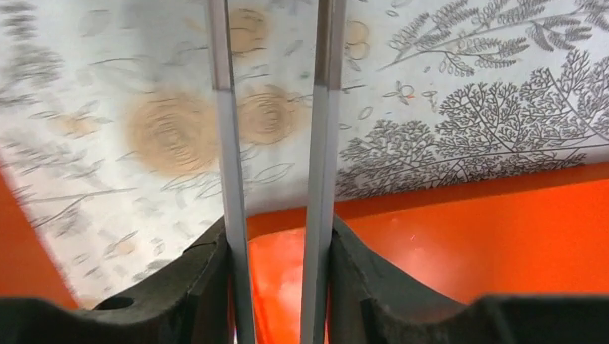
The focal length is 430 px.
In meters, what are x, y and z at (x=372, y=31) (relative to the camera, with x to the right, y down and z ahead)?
(0.027, -0.057, 0.175)

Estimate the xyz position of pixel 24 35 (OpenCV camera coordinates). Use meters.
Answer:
(-0.106, -0.052, 0.158)

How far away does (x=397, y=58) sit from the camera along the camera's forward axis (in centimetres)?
18.3

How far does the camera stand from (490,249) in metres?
0.26

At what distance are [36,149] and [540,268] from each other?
0.957 feet

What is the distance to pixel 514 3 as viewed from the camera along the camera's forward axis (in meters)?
0.17

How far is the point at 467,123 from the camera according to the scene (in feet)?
0.68

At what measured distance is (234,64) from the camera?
175 mm

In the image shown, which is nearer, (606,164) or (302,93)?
(302,93)

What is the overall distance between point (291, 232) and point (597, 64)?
0.16 meters

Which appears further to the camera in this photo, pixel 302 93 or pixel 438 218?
pixel 438 218

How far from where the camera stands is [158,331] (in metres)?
0.05

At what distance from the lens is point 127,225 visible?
0.22 meters

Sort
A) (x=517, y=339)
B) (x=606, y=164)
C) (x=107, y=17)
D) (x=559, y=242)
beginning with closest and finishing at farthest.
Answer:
1. (x=517, y=339)
2. (x=107, y=17)
3. (x=606, y=164)
4. (x=559, y=242)

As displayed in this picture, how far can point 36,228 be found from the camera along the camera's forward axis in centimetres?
21.3

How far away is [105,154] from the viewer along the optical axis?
19.3cm

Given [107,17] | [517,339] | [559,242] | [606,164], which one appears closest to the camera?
[517,339]

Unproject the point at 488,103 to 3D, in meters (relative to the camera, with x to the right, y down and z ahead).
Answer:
(0.084, -0.031, 0.202)

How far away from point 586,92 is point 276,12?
149 millimetres

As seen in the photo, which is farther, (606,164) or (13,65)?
(606,164)

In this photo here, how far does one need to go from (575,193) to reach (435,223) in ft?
0.25

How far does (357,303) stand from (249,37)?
4.91 inches

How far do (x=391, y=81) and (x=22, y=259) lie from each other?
7.48 inches
